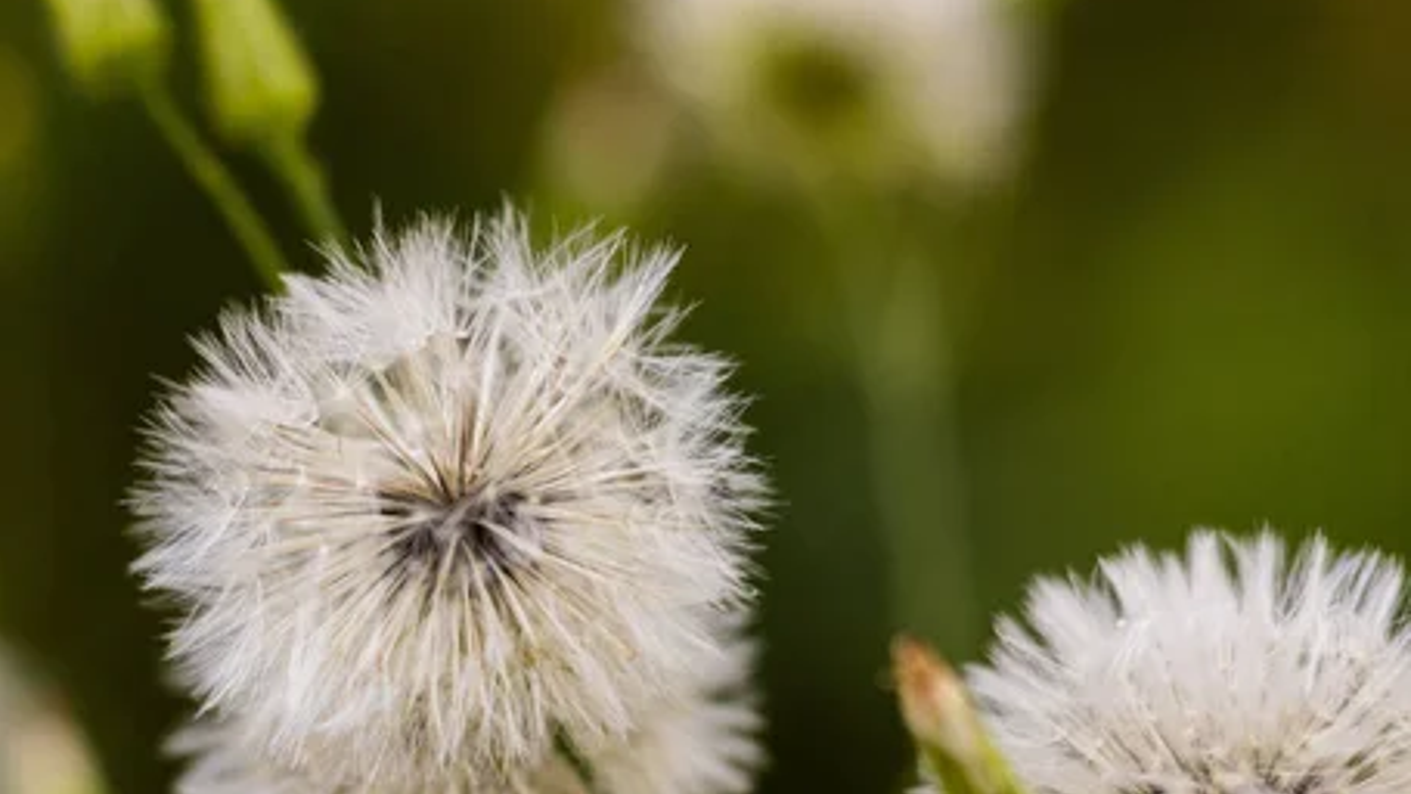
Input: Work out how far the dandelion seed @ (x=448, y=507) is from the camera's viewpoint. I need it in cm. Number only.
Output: 13.8
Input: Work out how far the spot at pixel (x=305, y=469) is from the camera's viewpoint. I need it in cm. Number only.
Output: 13.8
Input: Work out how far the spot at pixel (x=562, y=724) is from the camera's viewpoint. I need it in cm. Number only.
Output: 13.1
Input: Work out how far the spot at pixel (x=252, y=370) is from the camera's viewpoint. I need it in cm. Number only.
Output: 13.8
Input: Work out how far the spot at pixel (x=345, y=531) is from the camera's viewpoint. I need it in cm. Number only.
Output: 13.7
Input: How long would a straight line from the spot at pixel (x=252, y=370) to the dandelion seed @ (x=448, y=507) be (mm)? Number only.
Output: 9
